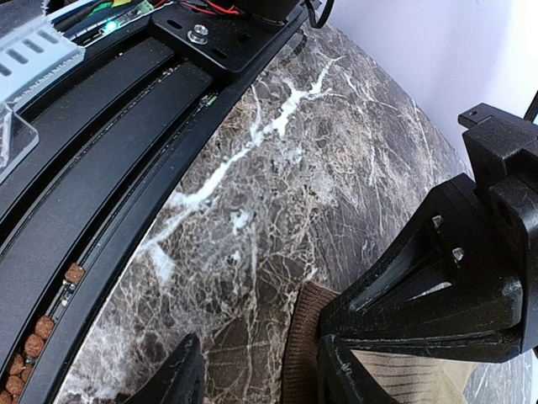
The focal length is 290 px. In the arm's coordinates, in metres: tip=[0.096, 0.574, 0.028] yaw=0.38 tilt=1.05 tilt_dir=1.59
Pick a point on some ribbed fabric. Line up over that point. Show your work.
Ribbed fabric: pixel (299, 376)
Where the gripper would land: (241, 348)
Offset right in the image ~ 0.028 m
Offset up in the image ~ -0.013 m
Image right, in the arm's axes = (cos(yaw), sin(yaw)) = (cos(0.38), sin(0.38)) = (0.929, 0.371)
Image up, in the arm's axes = (-sin(yaw), cos(yaw)) = (-0.371, 0.929)
Move = offset right * image right + offset up * image up = 0.028 * (0.929, 0.371) + (-0.013) * (-0.371, 0.929) = (0.031, -0.002) m
New position = tip + move = (0.096, 0.574) + (0.031, -0.002) = (0.127, 0.572) m
Length of the move = sqrt(0.031**2 + (-0.002)**2) = 0.031 m
Lined up already (within 0.02 m)? 0.031 >= 0.02, so no
